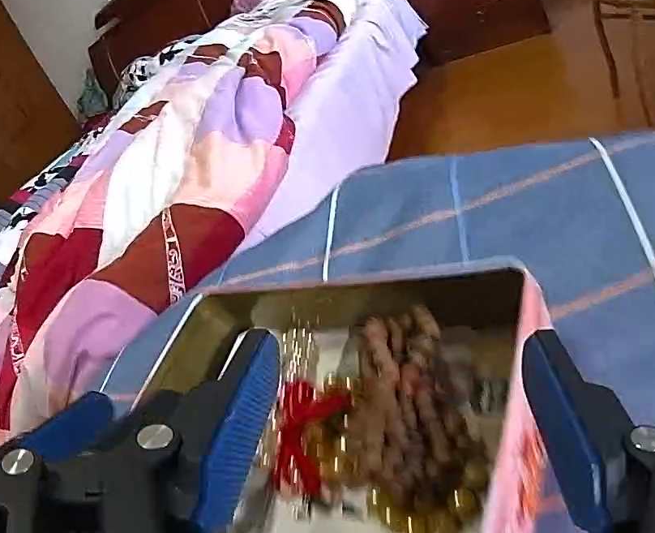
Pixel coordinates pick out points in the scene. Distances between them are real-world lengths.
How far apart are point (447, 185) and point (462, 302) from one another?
113 mm

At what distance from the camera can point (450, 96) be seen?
170.6 cm

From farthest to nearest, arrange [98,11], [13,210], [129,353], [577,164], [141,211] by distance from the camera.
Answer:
[98,11], [13,210], [141,211], [129,353], [577,164]

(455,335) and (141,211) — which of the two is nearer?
(455,335)

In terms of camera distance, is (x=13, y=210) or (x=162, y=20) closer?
(x=13, y=210)

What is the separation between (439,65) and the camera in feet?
6.33

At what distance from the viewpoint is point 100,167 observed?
100.0cm

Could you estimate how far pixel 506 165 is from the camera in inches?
10.96

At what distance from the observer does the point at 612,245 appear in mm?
204

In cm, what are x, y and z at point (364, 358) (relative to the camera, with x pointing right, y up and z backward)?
(1.5, -3.9, -20.5)

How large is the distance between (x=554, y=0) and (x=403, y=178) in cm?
210.0

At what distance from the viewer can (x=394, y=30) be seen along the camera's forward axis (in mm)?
1549

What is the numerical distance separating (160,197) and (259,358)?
773mm

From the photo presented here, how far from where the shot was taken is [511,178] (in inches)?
10.59

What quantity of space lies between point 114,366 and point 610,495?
35.6cm

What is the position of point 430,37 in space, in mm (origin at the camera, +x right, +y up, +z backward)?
(402, 927, -1844)

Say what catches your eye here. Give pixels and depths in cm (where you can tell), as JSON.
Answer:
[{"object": "red cord charm", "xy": [305, 418]}, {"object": "open metal tin", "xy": [361, 288], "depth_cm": 22.5}]

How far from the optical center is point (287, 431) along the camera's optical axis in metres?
0.21
